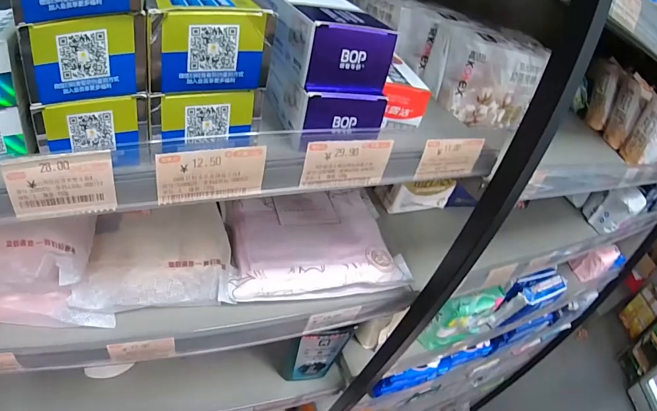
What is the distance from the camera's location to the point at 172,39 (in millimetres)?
152

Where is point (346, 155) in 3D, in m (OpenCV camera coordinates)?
(0.010, -0.028, 0.227)

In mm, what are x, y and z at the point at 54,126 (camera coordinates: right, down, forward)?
(-123, -38, 152)

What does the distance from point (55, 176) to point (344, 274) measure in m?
0.272

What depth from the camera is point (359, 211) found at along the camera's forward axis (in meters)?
0.454

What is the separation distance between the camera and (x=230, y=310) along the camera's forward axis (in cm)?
33.3

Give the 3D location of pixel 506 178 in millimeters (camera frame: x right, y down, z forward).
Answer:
(135, -21, 285)

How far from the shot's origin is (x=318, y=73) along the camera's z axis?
20.5 cm

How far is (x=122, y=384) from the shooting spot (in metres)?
0.469

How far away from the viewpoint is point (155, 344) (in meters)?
0.290

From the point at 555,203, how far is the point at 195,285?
58.1 centimetres

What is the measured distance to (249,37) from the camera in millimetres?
166

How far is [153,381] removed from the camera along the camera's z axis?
0.482 meters

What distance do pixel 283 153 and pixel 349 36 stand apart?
0.247 ft

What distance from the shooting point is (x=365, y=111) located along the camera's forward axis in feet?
0.736

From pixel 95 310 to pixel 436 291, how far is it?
29.5cm
